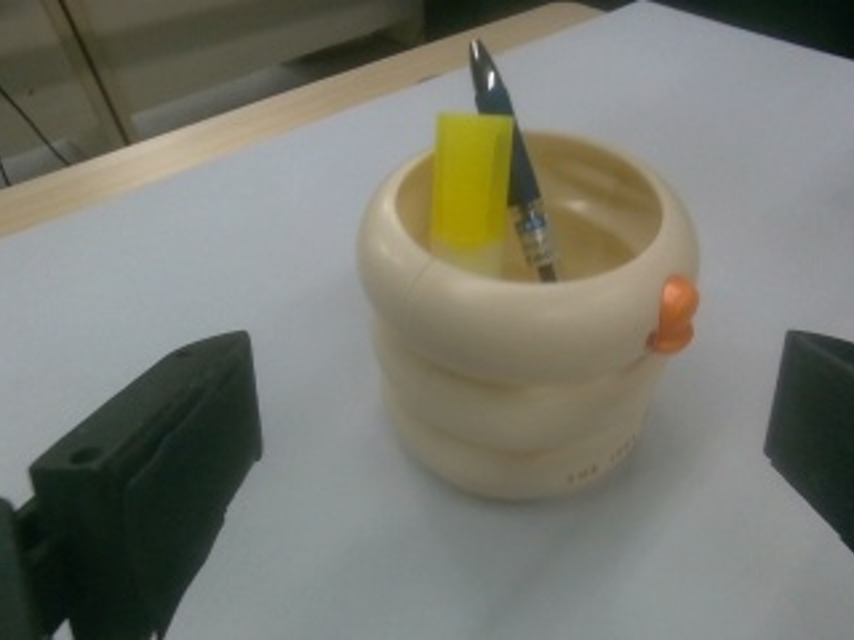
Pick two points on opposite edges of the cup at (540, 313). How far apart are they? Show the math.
Physical size ≈ 9.6 cm
Edges: (375, 343), (696, 285)
Size in the image = √((696 − 375)² + (343 − 285)²) = 326 px
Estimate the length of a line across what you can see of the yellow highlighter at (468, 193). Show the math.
Physical size ≈ 2.3 cm
Edges: (434, 191), (506, 196)
Size in the image = √((506 − 434)² + (196 − 191)²) = 72 px
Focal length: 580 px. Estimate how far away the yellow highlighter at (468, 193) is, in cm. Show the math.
Depth = focal length × physical size / size in the image = 580 × 2.3 / 72 = 18.5 cm
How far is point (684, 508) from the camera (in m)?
0.207
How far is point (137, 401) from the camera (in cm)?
7.2
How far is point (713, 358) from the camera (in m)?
0.255
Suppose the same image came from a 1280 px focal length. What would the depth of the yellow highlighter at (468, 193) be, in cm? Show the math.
Depth = focal length × physical size / size in the image = 1280 × 2.3 / 72 = 40.9 cm
